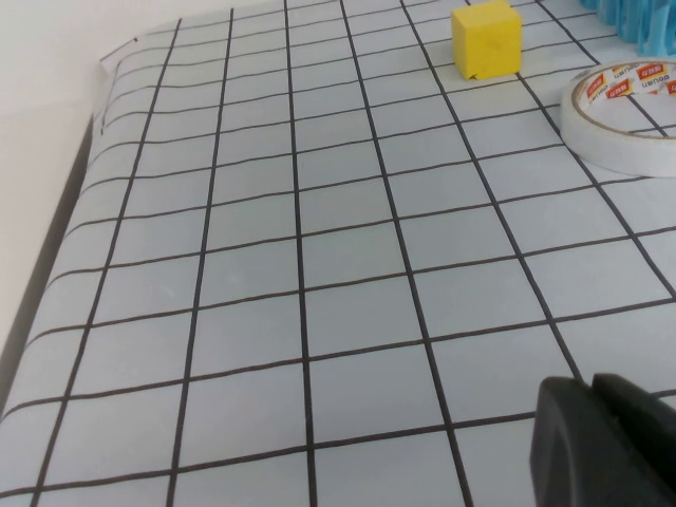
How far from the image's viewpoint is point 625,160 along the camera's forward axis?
346 mm

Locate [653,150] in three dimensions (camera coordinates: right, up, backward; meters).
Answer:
(0.162, 0.057, -0.336)

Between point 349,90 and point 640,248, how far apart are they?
25.4cm

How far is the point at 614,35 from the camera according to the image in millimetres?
480

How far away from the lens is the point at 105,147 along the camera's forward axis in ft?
1.55

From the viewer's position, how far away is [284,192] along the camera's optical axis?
1.281 ft

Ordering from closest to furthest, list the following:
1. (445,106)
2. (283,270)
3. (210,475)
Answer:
(210,475)
(283,270)
(445,106)

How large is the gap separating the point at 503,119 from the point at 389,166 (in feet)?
0.28

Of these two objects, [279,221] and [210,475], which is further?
[279,221]

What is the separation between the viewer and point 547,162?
0.37 meters

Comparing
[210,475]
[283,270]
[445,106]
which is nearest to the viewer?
[210,475]

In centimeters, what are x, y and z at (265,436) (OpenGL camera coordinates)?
(-3.0, -7.0, -25.7)

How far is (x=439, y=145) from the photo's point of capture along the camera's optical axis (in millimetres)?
404

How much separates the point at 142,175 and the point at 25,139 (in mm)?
310

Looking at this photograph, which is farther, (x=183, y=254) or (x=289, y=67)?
(x=289, y=67)

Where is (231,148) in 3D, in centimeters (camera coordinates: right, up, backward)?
(-7.5, 7.7, -44.3)

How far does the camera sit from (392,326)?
29.2 centimetres

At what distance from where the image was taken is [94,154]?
1.553ft

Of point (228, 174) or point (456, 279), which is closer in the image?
point (456, 279)

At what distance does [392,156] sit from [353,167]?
2.5 centimetres

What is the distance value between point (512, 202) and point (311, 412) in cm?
16.5

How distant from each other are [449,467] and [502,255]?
0.12 metres

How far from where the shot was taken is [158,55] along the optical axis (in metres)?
0.60
